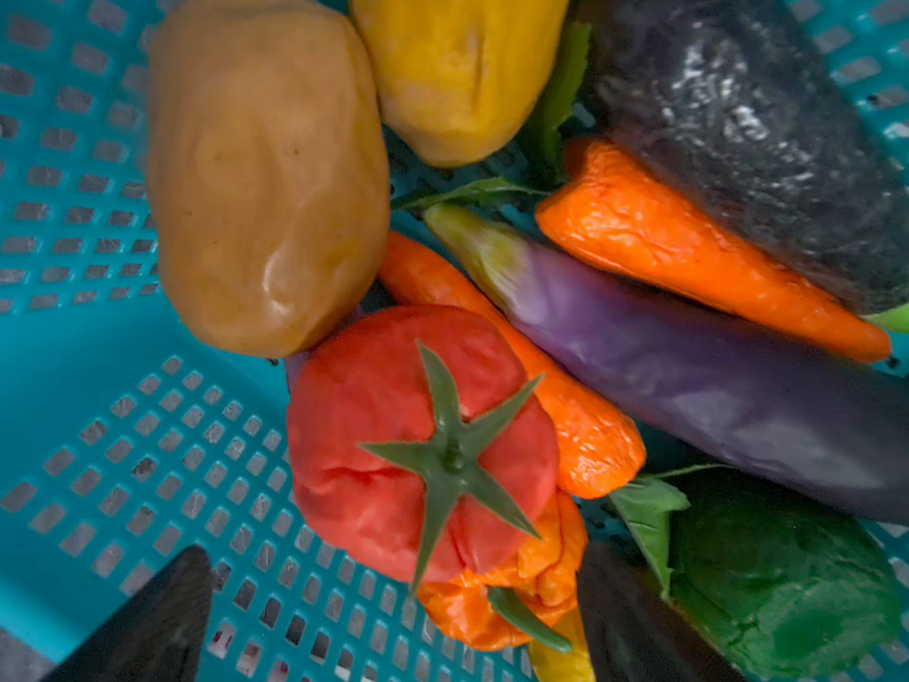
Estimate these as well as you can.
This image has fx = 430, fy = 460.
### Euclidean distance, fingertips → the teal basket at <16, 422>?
Something like 128mm.

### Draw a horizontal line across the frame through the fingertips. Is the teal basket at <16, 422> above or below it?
The teal basket at <16, 422> appears above the fingertips in the frame.

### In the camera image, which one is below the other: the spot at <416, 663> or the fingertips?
In the camera image, the spot at <416, 663> is below the fingertips.

